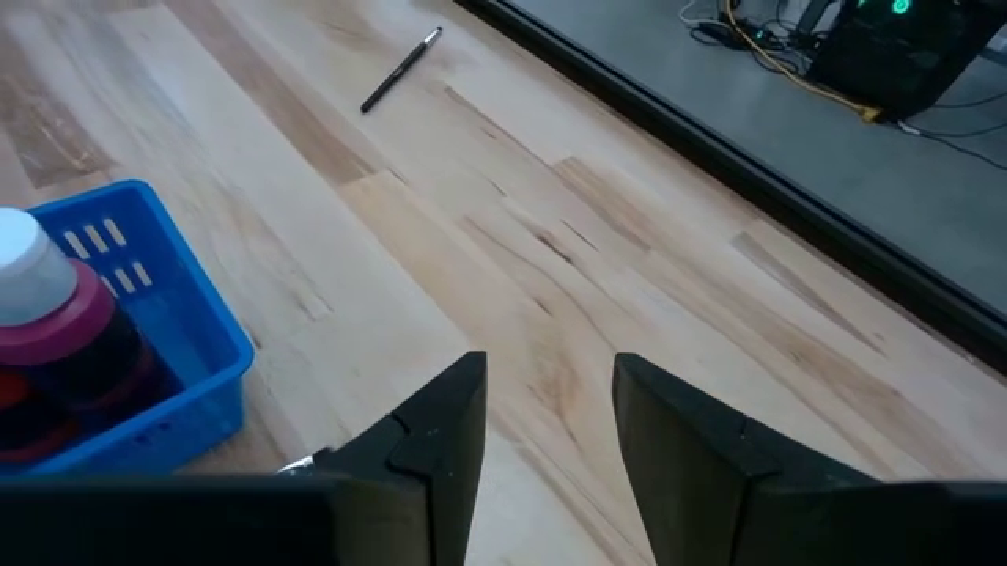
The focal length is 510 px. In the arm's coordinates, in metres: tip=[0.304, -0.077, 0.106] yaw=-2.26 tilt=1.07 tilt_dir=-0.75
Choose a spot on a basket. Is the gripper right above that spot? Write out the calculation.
Basket: pixel (110, 225)
Spot straight below the gripper: (496, 533)
Gap right in the image ≈ -0.175 m
Gap up in the image ≈ 0.106 m
Image right, in the arm's axes = (cos(yaw), sin(yaw)) = (cos(-2.26), sin(-2.26)) = (-0.636, -0.772)
Image up, in the arm's axes = (-sin(yaw), cos(yaw)) = (0.772, -0.636)
Move = gap right × image right + gap up × image up = -0.175 × (-0.636, -0.772) + 0.106 × (0.772, -0.636) = (0.193, 0.068) m
Target = tip + move = (0.304, -0.077) + (0.193, 0.068) = (0.497, -0.009) m
Distance to move = √(0.193² + 0.068²) = 0.205 m
Lined up (within 0.02 m)? 0.205 ≥ 0.02, so no
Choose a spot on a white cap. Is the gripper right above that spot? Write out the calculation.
White cap: pixel (36, 268)
Spot straight below the gripper: (496, 533)
Gap right in the image ≈ -0.138 m
Gap up in the image ≈ 0.038 m
Image right, in the arm's axes = (cos(yaw), sin(yaw)) = (cos(-2.26), sin(-2.26)) = (-0.636, -0.772)
Image up, in the arm's axes = (-sin(yaw), cos(yaw)) = (0.772, -0.636)
Move = gap right × image right + gap up × image up = -0.138 × (-0.636, -0.772) + 0.038 × (0.772, -0.636) = (0.117, 0.082) m
Target = tip + move = (0.304, -0.077) + (0.117, 0.082) = (0.421, 0.005) m
Distance to move = √(0.117² + 0.082²) = 0.143 m
Lined up (within 0.02 m)? 0.143 ≥ 0.02, so no
